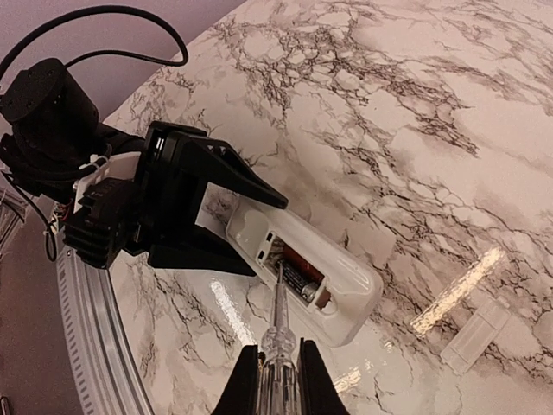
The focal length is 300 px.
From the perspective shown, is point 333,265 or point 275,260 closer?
point 333,265

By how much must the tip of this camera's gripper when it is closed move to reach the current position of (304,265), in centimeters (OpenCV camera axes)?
(1.8, -1.6, 7.7)

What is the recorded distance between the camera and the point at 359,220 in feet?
0.768

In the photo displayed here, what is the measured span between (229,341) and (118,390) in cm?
16.1

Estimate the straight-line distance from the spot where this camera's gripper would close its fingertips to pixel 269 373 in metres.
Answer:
0.012

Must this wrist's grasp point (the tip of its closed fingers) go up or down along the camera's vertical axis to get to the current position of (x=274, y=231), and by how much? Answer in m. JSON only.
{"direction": "up", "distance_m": 0.035}

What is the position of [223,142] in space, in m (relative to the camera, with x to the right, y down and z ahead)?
(-0.036, -0.049, 0.225)

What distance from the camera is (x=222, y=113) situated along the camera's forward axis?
1.217ft

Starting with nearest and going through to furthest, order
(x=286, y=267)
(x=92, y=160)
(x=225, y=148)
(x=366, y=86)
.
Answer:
(x=92, y=160), (x=286, y=267), (x=225, y=148), (x=366, y=86)

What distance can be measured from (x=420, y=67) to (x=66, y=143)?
340mm

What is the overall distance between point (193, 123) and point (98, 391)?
0.368m

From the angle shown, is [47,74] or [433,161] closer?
[47,74]

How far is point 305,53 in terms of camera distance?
35.7 centimetres

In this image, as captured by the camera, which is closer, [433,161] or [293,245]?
[293,245]

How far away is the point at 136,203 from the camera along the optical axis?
155 millimetres

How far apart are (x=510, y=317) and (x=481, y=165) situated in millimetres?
124

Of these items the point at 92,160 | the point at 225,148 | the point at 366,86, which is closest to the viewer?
the point at 92,160

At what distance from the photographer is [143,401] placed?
240 millimetres

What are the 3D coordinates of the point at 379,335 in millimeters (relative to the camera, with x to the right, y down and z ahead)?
(79, 92, 189)

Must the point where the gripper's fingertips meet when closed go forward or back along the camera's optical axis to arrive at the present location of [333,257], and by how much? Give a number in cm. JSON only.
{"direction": "forward", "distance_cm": 6.1}

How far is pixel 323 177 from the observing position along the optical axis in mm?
265

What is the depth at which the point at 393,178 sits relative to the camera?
0.236 meters

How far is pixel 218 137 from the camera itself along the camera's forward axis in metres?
0.353

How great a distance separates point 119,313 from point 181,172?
213 millimetres

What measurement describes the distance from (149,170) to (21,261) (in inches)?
23.05

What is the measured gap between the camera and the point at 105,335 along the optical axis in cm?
29.7

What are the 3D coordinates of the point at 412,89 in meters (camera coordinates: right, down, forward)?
(0.145, -0.118, 0.263)
